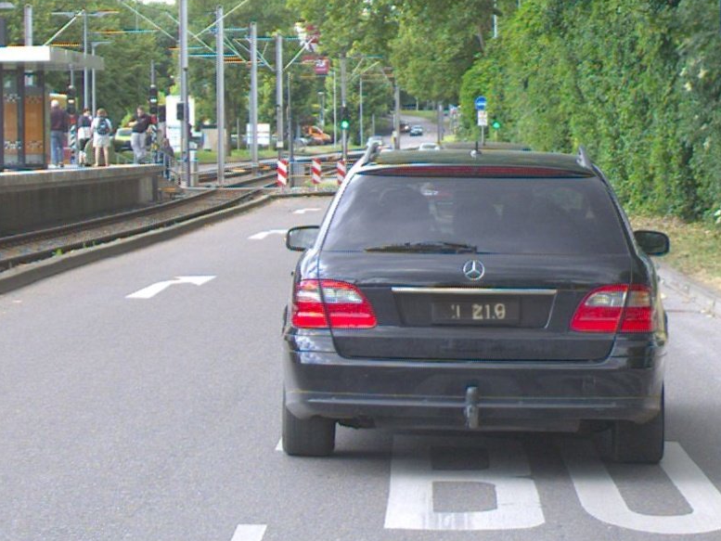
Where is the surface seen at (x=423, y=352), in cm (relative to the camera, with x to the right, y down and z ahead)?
(27, 35, 1362)

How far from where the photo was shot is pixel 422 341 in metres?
13.7

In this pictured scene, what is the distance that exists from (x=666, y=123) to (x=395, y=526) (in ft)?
127

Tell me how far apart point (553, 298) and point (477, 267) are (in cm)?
35

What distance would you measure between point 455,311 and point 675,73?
116ft

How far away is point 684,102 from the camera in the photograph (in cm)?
4868

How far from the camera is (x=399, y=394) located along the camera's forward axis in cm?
1351

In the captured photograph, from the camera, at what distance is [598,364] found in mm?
13648

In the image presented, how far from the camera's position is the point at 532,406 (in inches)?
532

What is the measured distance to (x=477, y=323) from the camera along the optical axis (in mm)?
13674

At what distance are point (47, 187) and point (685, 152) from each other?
16951 mm

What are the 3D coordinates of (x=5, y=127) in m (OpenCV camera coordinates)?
(-7.54, -3.01, 67.36)

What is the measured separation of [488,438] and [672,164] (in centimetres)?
3788

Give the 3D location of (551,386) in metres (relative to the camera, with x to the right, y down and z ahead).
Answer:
(0.81, 0.49, 13.60)

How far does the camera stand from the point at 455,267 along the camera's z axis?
44.9 feet

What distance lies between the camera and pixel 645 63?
52.6 m

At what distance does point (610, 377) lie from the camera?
44.8 ft
